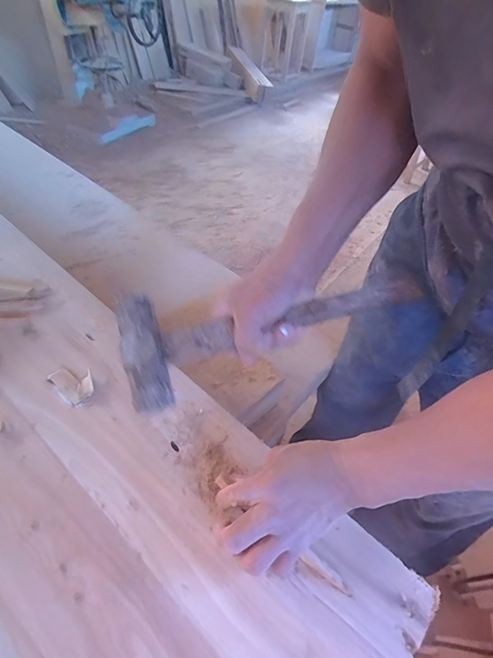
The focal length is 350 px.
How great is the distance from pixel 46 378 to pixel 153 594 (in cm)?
28.3

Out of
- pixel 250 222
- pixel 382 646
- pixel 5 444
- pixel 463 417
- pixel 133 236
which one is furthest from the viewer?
pixel 250 222

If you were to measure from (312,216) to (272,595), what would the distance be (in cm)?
36.8

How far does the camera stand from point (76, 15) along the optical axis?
5.499 feet

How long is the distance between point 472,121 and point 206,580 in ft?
1.46

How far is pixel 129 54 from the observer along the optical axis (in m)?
2.26

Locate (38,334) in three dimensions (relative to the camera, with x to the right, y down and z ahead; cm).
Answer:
(-29.4, 0.7, 49.9)

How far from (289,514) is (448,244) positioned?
0.36 meters

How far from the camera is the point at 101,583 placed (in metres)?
0.32

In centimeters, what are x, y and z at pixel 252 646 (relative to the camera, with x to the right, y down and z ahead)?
(0.5, 27.6, 30.7)

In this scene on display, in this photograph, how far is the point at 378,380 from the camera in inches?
24.29

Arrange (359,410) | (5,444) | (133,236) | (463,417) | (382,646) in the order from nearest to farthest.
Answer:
(463,417), (382,646), (5,444), (359,410), (133,236)

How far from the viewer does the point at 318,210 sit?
36.2cm

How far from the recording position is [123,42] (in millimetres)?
2165

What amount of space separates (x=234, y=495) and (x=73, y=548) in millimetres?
163

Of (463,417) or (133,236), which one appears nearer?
(463,417)

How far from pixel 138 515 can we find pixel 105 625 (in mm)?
88

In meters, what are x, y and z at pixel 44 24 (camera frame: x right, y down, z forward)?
(-0.912, -1.374, 1.593)

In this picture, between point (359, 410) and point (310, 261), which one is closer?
point (310, 261)

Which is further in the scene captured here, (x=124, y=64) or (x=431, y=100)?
(x=124, y=64)

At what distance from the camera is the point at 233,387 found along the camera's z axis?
0.54 meters

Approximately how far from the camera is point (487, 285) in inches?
13.32

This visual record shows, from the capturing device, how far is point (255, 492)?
32.4 centimetres
